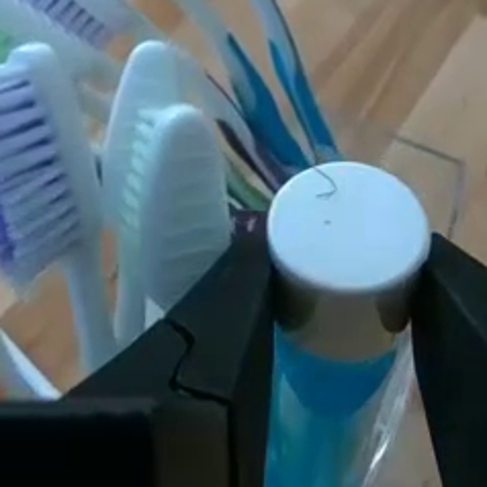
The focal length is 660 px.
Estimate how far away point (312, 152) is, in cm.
19.6
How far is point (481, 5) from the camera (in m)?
0.381
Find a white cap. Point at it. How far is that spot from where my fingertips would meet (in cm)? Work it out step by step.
Where the fingertips would meet: at (331, 270), depth ≈ 11.0 cm
White cap: at (344, 219), depth ≈ 9.2 cm
Ahead = object depth − fingertip depth = 9.2 − 11.0 = -1.8 cm
Right of the fingertips ≈ 0.0 cm
Down from the fingertips ≈ -1.0 cm
Distance = √(ahead² + right² + down²) = √((-1.8)² + 0.0² + (-1.0)²) = 2.1 cm
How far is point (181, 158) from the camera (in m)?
0.101
